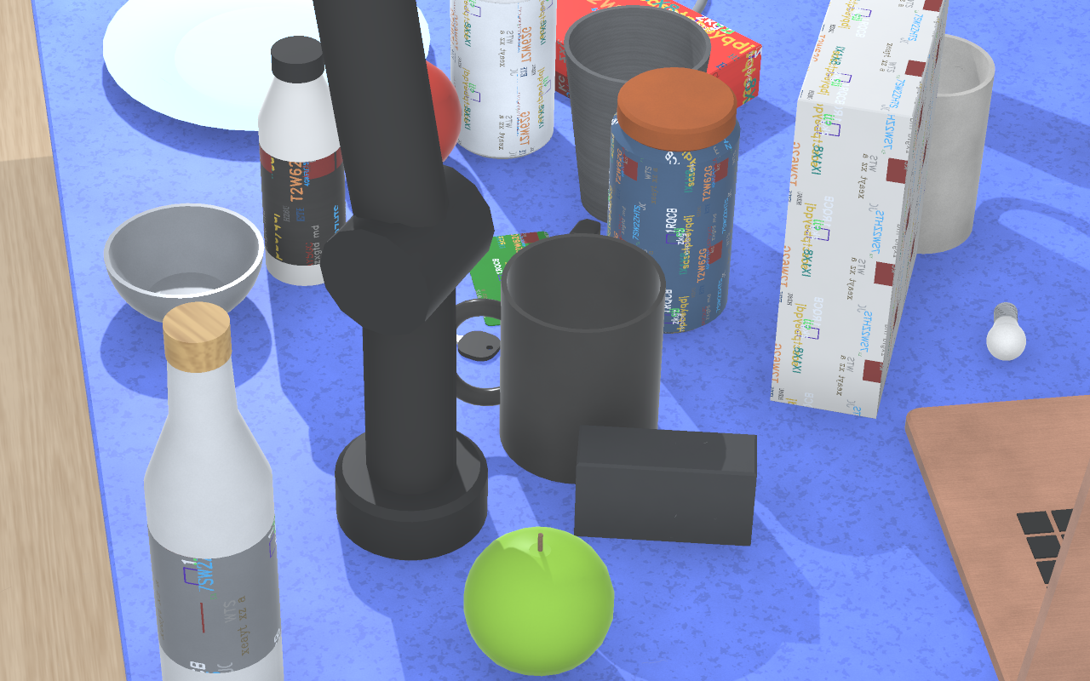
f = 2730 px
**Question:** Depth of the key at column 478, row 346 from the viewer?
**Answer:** About 1.58 m.

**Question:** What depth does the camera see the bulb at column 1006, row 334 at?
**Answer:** About 1.57 m.

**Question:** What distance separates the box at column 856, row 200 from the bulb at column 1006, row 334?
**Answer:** About 0.17 m.

